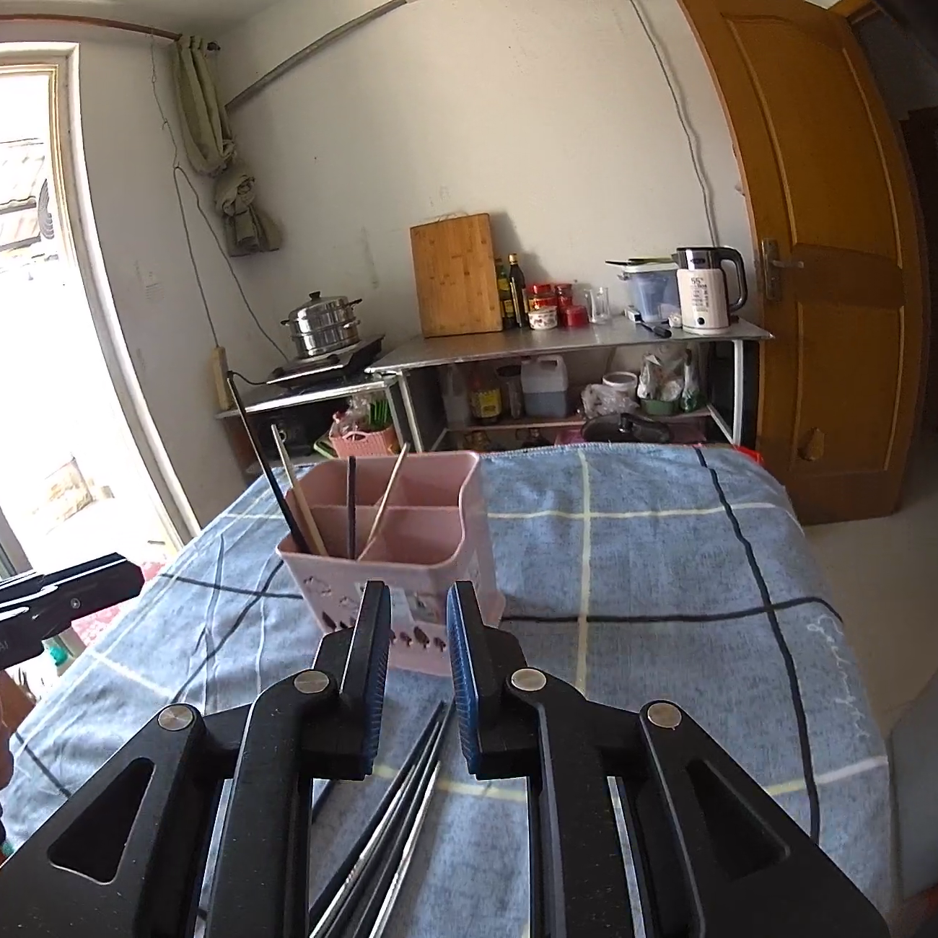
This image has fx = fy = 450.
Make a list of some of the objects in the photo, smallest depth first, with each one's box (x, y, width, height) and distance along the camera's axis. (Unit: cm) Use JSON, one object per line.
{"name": "pink plastic basket", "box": [277, 452, 228, 223], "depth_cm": 30.8}
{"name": "white electric kettle", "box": [673, 247, 75, 87], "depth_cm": 90.5}
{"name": "blue plastic container", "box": [621, 263, 59, 60], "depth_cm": 112.1}
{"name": "dark glass bottle", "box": [508, 253, 22, 75], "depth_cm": 140.4}
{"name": "pink plastic basket", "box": [330, 426, 70, 33], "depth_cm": 142.3}
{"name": "wooden cutting board", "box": [411, 214, 91, 123], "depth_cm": 143.3}

